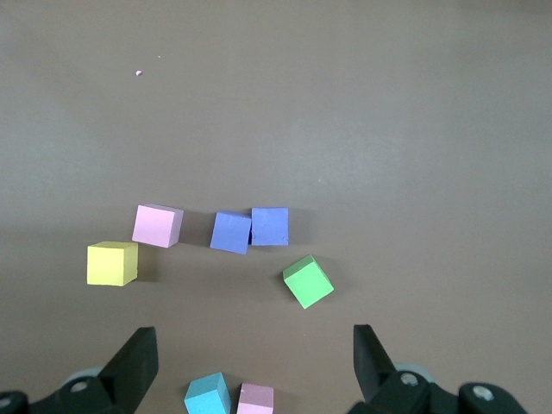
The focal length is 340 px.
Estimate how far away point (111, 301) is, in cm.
60.6
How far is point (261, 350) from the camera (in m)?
0.613
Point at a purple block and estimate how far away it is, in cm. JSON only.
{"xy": [233, 226], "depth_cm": 53.7}
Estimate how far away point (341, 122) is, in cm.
58.9
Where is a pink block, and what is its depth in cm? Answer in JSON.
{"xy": [158, 223], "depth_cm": 53.3}
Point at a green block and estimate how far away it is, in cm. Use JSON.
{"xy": [305, 279], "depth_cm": 54.5}
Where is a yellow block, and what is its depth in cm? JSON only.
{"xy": [112, 259], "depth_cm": 53.9}
